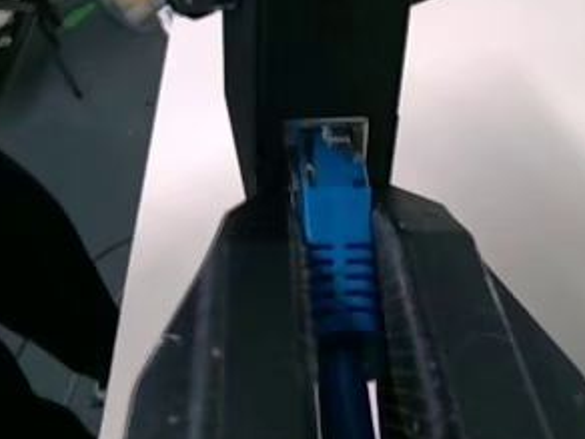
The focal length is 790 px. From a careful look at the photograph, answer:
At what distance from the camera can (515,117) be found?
38.3 cm

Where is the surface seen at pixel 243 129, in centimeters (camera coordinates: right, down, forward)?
(-0.7, -1.2, 10.7)

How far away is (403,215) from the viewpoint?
81 mm

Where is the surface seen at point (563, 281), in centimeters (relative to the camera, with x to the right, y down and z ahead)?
(10.1, 2.2, 30.6)

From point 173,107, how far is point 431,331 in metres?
0.463

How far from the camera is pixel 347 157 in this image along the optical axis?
9.3cm

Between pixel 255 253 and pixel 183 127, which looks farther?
pixel 183 127

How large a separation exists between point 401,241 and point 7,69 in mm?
271

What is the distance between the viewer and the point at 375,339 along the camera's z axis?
7.8cm

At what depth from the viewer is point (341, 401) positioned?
0.253 feet

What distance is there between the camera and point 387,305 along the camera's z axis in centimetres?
7.6

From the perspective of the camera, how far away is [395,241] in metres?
0.077

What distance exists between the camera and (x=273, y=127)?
97 millimetres

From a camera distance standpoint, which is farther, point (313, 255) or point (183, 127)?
point (183, 127)

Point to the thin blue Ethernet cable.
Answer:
[335,259]

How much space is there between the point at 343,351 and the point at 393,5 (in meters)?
0.040
